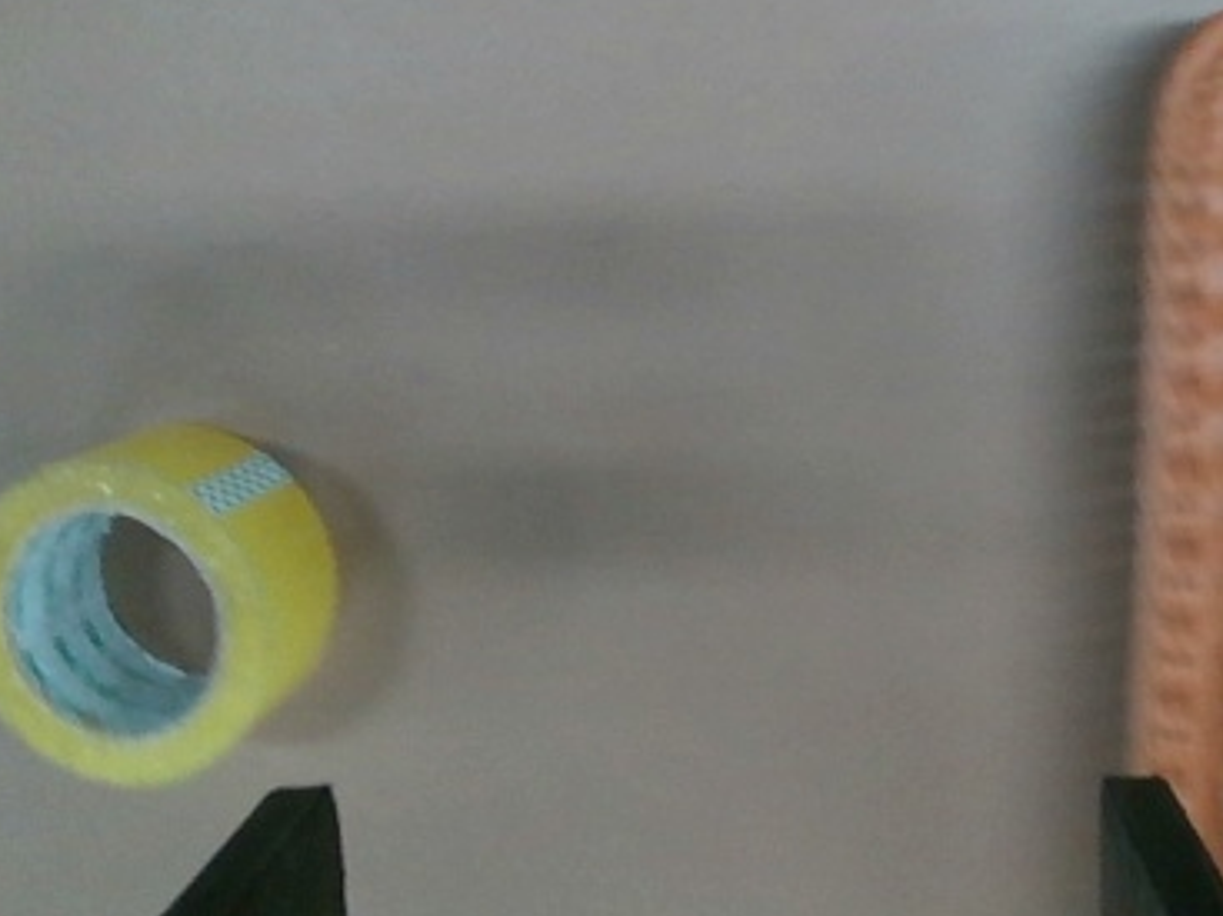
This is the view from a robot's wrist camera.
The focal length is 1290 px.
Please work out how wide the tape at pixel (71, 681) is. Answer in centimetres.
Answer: Maybe 12.2 centimetres.
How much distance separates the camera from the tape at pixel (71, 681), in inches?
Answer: It's roughly 17.1 inches from the lens.
